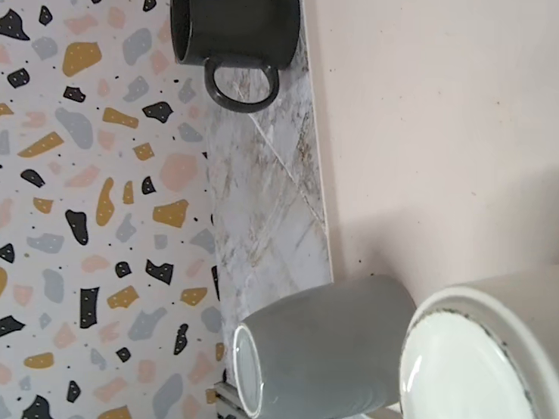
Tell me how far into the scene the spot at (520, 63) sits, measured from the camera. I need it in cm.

23 centimeters.

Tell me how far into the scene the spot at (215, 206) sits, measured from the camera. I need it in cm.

74 centimeters.

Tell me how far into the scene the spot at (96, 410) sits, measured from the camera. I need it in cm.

75 centimeters.

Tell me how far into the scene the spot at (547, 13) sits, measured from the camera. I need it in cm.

21 centimeters.

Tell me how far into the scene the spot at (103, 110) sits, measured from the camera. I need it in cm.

80 centimeters.

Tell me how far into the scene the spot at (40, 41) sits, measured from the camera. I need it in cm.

78 centimeters.

